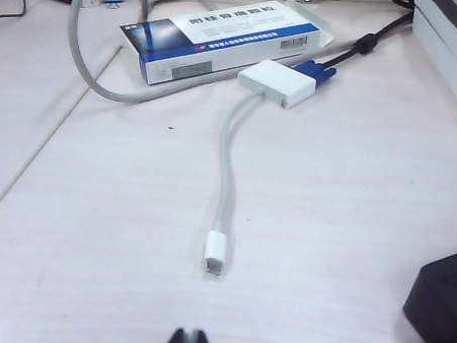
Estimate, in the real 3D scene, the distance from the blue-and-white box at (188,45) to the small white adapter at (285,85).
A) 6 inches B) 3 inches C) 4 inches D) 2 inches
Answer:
C)
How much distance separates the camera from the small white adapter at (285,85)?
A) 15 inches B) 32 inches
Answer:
A)
